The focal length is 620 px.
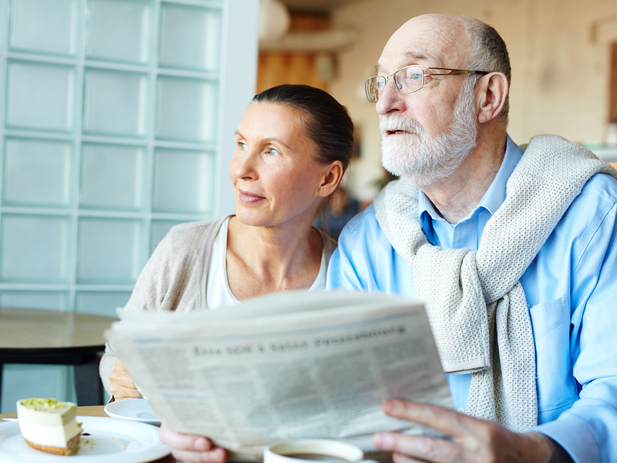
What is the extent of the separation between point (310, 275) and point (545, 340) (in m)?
0.72

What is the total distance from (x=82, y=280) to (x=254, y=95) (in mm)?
1056

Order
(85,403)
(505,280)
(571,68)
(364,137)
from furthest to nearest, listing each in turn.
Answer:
(364,137)
(571,68)
(85,403)
(505,280)

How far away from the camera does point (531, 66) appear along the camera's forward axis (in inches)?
255

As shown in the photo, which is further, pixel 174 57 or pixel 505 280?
pixel 174 57

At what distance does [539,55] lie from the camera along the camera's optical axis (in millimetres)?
6360

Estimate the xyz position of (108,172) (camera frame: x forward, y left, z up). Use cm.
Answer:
(259, 84, 25)

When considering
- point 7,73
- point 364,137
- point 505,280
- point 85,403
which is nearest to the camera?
point 505,280

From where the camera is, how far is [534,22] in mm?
6426

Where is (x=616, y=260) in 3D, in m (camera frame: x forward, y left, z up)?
(1.13, -0.56, -0.05)

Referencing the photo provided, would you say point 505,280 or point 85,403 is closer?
point 505,280

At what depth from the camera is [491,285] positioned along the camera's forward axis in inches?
45.5

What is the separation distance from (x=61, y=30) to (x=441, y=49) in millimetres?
1787

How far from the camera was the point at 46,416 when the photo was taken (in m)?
0.79

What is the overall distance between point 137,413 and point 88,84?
1.90 meters

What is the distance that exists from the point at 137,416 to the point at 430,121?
828 millimetres

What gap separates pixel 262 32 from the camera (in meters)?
4.96

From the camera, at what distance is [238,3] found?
2680 millimetres

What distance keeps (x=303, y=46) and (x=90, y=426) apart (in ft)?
28.6

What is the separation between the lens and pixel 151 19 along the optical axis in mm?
2615

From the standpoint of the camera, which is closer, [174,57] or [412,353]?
[412,353]

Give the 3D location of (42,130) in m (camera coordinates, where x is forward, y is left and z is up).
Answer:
(2.47, 1.07, 0.40)

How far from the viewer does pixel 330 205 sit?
1.81 m
